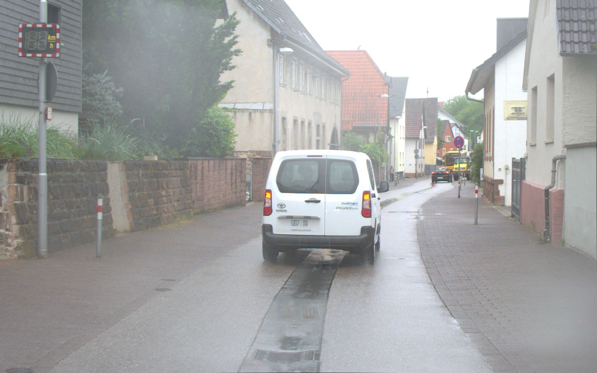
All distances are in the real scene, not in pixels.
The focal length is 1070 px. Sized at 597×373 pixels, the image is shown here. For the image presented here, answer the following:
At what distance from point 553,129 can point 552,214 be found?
2.12 m

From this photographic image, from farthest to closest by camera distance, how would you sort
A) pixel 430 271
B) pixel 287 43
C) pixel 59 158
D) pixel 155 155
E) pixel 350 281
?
1. pixel 287 43
2. pixel 155 155
3. pixel 59 158
4. pixel 430 271
5. pixel 350 281

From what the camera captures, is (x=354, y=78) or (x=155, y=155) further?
(x=354, y=78)

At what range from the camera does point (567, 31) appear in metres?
20.9

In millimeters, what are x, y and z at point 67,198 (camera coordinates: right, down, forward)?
(-3671, 253, 17091)

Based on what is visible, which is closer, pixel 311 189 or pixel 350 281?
pixel 350 281

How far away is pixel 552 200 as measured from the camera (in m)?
21.3

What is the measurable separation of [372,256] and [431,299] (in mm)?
3431

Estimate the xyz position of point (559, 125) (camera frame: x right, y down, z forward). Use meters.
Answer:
(5.48, -1.19, 22.17)

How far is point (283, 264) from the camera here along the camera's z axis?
16669 mm

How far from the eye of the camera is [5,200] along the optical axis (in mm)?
15387

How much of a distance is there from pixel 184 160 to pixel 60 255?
35.5 ft

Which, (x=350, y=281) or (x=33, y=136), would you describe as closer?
(x=350, y=281)

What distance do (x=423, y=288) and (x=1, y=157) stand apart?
269 inches

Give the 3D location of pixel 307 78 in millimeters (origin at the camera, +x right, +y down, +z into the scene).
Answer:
(533, -5010, 51478)

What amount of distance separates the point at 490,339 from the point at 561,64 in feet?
42.0

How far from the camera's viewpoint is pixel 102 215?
15.9 meters

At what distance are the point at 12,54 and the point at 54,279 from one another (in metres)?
3.67

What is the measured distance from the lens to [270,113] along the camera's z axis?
45517mm

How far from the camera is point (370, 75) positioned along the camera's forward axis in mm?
79049

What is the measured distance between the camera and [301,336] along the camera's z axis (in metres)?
16.0

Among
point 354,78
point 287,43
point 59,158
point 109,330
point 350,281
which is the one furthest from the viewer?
point 354,78

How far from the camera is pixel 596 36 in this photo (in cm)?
1929
